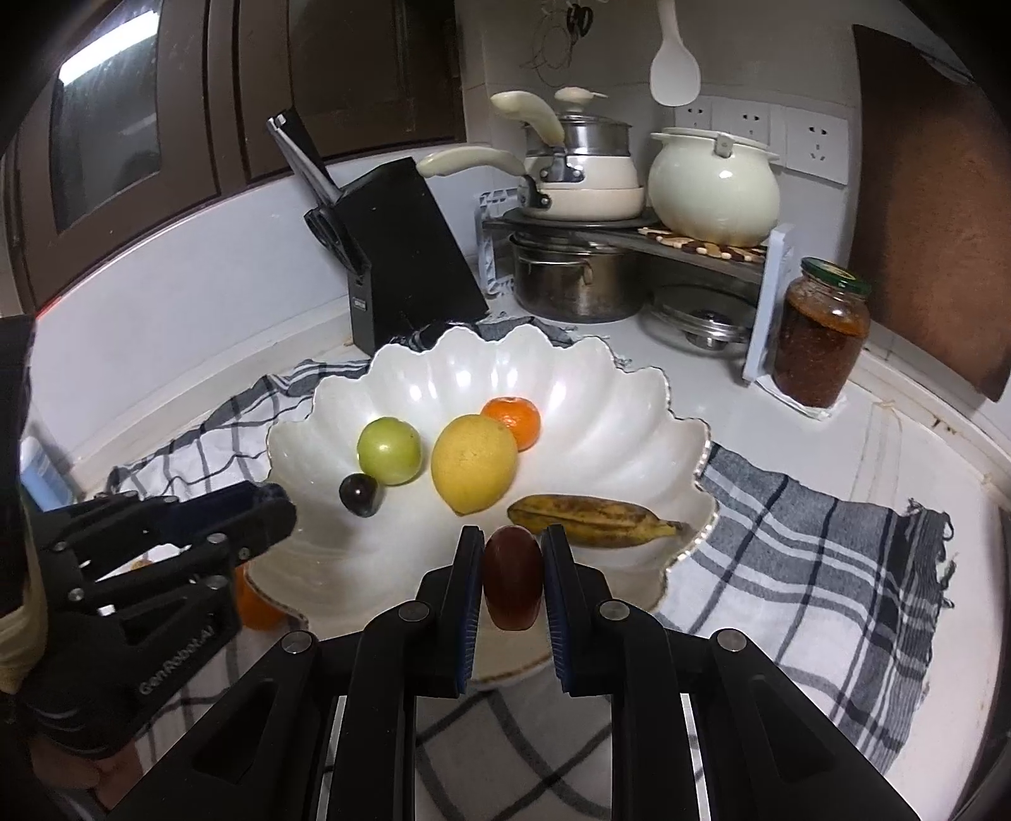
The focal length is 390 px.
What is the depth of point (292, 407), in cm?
38.2
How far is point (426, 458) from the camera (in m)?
0.299
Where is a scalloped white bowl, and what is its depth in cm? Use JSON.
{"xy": [612, 440], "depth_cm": 27.9}
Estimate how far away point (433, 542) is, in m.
0.240
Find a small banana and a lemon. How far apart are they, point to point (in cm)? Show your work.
Small banana: pixel (594, 523), depth ≈ 20.4 cm
Lemon: pixel (475, 457), depth ≈ 22.9 cm
Offset across the image ≈ 7.4 cm
Depth offset = 22.9 - 20.4 = 2.5 cm
Straight-line distance = sqrt(offset across the image^2 + depth offset^2) = sqrt(7.4^2 + 2.5^2) = 7.8 cm
